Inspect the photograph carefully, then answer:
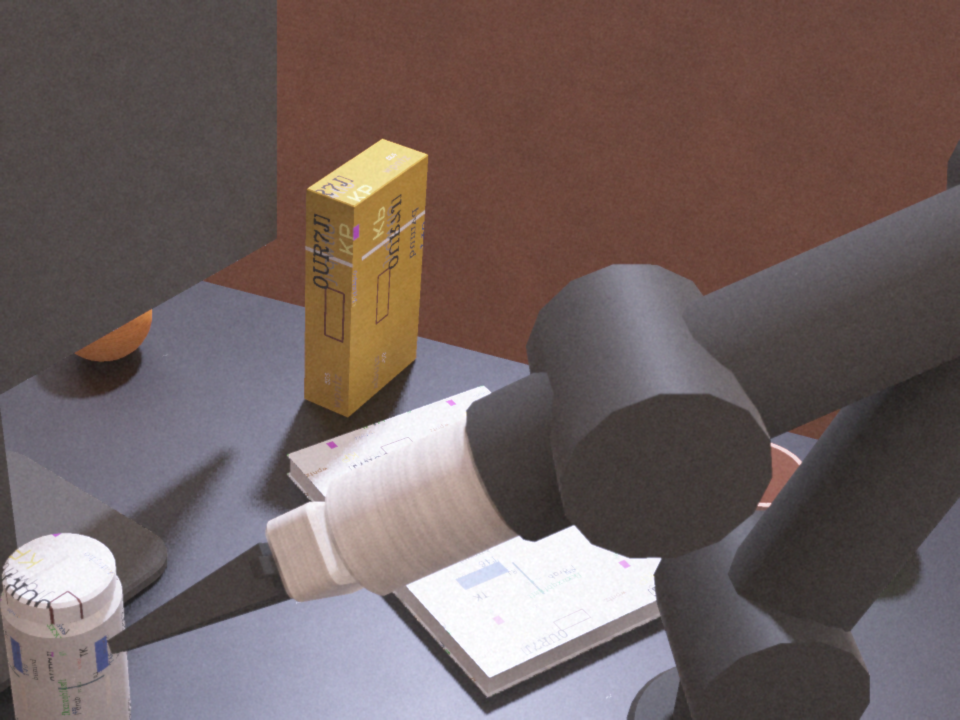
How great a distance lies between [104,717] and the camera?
2.826 ft

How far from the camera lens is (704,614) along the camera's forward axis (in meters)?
0.807

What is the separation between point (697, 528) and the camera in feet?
2.242

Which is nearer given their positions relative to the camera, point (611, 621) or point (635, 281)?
point (635, 281)

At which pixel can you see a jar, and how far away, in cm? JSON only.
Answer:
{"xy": [64, 630], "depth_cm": 81.6}

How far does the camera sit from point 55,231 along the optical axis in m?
0.918

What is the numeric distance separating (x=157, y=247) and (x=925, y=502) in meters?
0.495

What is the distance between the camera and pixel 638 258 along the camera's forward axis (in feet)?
5.078

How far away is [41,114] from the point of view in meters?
0.874

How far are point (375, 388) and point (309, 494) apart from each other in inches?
4.88

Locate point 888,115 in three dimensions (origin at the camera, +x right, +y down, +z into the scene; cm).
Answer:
(35.2, -21.0, 138.9)

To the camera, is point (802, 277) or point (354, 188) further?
point (354, 188)

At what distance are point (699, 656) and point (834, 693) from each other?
0.069 meters

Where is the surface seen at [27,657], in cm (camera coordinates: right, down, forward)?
(-23.2, 15.2, 82.6)

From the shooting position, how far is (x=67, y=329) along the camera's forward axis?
0.958m

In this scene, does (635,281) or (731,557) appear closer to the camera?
(635,281)

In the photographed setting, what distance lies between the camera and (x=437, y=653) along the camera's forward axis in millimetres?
960

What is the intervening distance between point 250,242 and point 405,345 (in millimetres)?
162
